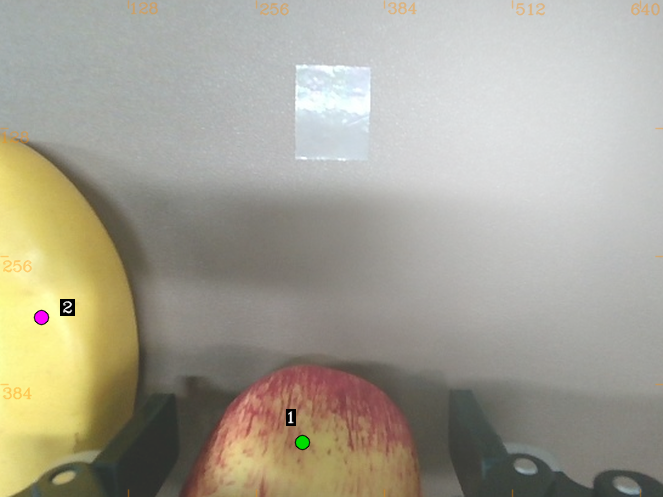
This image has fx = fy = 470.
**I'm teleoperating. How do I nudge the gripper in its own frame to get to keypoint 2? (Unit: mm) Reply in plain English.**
I'd say 70 mm to the left, 41 mm up and 37 mm back.

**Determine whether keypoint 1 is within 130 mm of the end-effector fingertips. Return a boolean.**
True

